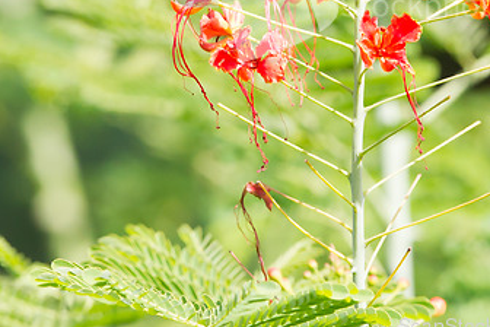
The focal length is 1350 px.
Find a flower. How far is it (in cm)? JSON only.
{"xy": [245, 56], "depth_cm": 49.5}
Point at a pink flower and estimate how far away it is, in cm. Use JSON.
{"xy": [391, 50], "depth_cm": 49.1}
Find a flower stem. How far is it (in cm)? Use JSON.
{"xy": [358, 56], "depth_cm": 50.3}
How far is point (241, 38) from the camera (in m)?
0.496
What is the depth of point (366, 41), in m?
0.493
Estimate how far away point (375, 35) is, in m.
0.494
